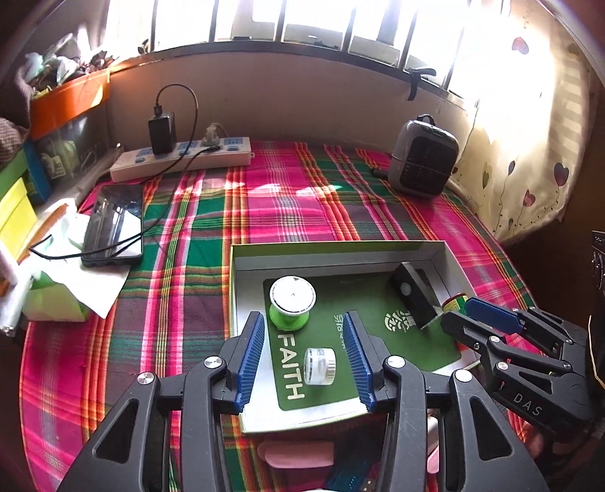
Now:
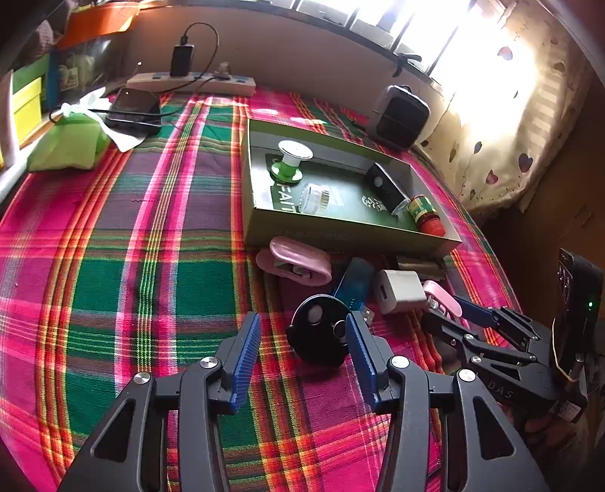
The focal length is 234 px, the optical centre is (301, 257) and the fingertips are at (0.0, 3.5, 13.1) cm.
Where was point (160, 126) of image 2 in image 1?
[142, 251]
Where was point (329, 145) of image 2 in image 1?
[342, 251]
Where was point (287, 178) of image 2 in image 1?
[289, 326]
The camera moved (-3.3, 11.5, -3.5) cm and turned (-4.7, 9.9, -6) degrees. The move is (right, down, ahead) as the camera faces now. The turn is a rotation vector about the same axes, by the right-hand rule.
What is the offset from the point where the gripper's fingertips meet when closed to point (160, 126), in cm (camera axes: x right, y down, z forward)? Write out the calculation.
In image 1: (142, 251)
Lens distortion: too large to triangulate
Depth ≈ 20.3 cm
Right of the camera ≈ -16.4 cm
Down from the camera ≈ -15.3 cm
Offset = (right, down, depth) - fingertips = (-16.4, -15.3, 20.3) - (0.0, 3.5, 13.1) = (-16.4, -18.8, 7.2) cm
Is that point where the fingertips would close? no
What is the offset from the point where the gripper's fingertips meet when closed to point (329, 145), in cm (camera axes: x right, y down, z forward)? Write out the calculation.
In image 1: (342, 251)
Lens distortion: too large to triangulate
Depth ≈ 26.1 cm
Right of the camera ≈ 3.4 cm
Down from the camera ≈ -13.7 cm
Offset = (right, down, depth) - fingertips = (3.4, -13.7, 26.1) - (0.0, 3.5, 13.1) = (3.4, -17.2, 13.0) cm
Is that point where the fingertips would close? no
